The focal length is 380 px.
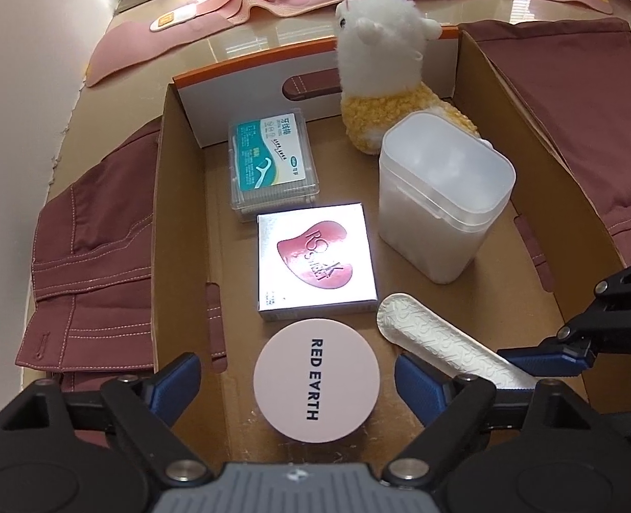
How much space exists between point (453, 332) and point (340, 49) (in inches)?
7.00

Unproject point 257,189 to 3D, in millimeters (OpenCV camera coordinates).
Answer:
(-37, -43, 241)

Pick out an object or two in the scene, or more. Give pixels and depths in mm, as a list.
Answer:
- round pink jar [316, 380]: 158 mm
- silver box [316, 262]: 220 mm

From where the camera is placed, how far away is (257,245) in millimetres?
250

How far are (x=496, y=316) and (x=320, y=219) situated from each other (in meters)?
0.125

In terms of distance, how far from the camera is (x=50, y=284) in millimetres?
244

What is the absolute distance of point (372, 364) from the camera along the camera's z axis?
0.521 ft

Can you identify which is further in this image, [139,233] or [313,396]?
[139,233]

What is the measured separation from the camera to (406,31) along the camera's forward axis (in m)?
0.187

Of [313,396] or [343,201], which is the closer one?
[313,396]

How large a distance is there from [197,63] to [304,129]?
0.211 metres

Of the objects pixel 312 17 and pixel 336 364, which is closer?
pixel 336 364

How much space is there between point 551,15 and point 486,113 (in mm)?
337

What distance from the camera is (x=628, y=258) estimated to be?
21.8 centimetres

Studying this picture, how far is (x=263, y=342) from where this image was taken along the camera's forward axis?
8.64 inches

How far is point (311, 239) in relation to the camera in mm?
228

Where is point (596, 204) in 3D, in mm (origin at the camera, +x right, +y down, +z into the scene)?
(223, -43, 242)

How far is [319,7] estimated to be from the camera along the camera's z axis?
0.396m
